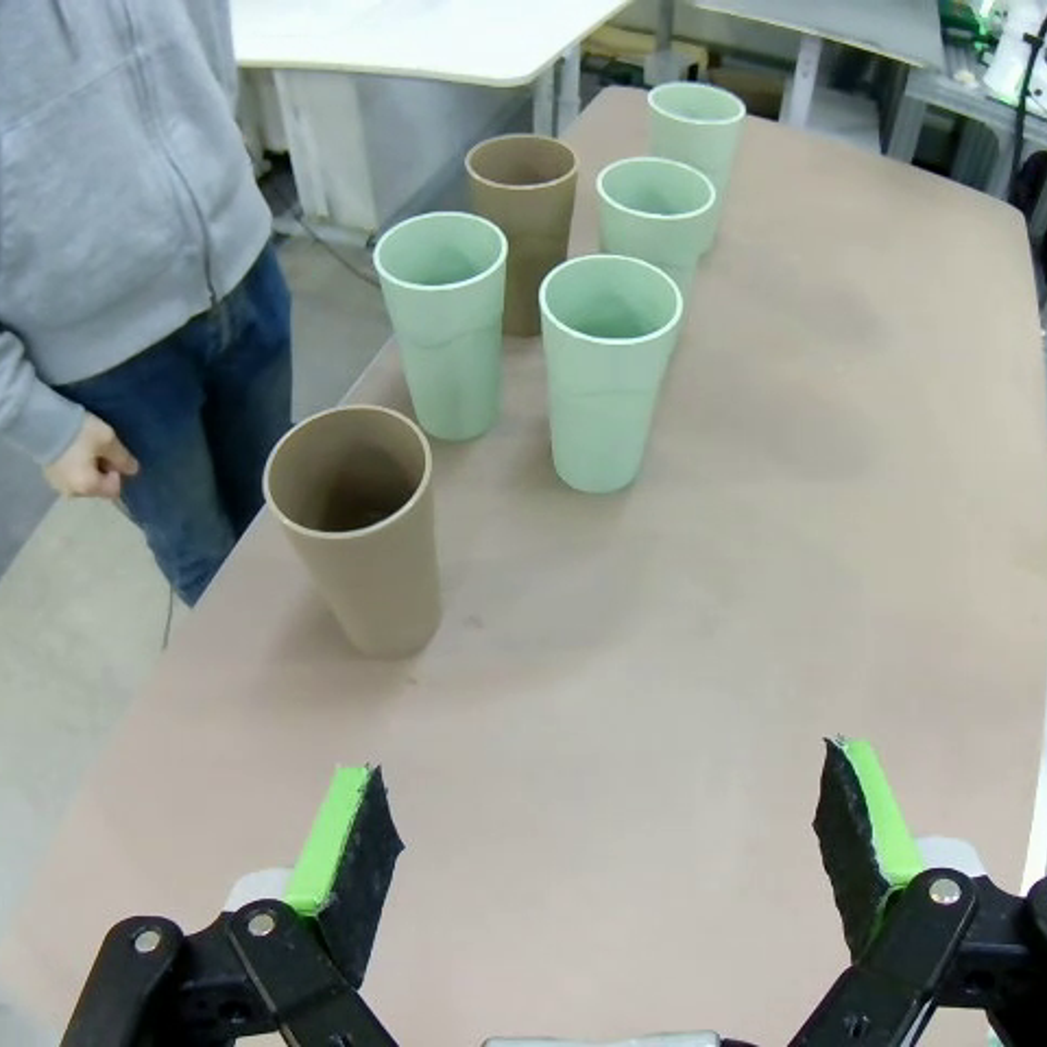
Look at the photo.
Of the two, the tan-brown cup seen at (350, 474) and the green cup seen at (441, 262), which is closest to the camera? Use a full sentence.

Of the green cup seen at (441, 262) and the tan-brown cup seen at (350, 474), the one nearer the lens is the tan-brown cup.

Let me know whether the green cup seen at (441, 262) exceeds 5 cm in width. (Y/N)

Y

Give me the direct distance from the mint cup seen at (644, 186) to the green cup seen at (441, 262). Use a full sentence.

As the crow flies, the mint cup seen at (644, 186) to the green cup seen at (441, 262) is 18.1 cm.

